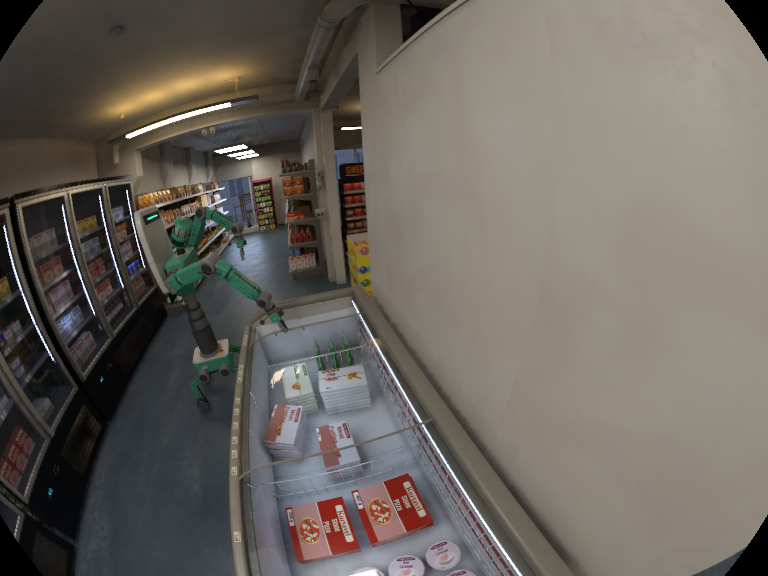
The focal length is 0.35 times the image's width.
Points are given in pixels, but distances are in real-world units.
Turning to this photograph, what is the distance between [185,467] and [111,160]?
385.0 centimetres

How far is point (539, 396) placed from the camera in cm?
53.8

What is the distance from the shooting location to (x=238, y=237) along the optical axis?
169.4 cm

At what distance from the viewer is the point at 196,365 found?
1.614 meters

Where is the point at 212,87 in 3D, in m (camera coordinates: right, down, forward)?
(-1.949, -2.278, 2.004)

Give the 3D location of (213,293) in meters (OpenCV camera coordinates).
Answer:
(-2.668, 0.086, 3.626)

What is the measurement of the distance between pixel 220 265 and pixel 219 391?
135.2 cm

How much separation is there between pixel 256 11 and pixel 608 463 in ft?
8.550

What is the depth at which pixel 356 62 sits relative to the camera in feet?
4.542

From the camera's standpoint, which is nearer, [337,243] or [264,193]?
[337,243]

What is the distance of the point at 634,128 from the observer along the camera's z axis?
0.730ft

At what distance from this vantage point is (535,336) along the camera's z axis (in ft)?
1.770

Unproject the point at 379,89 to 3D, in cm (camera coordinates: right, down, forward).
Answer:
(-2.2, -95.8, 105.3)

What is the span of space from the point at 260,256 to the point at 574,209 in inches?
220.07

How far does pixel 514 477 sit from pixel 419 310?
2.535 feet

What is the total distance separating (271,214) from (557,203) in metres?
7.916

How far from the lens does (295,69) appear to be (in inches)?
84.77

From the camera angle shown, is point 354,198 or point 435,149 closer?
point 435,149

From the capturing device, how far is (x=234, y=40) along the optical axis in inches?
48.15

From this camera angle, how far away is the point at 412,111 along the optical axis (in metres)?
0.838

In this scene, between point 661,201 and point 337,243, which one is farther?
point 337,243

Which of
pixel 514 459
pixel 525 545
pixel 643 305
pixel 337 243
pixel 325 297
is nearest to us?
pixel 643 305

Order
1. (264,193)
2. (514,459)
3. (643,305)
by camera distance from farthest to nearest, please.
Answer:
1. (264,193)
2. (514,459)
3. (643,305)
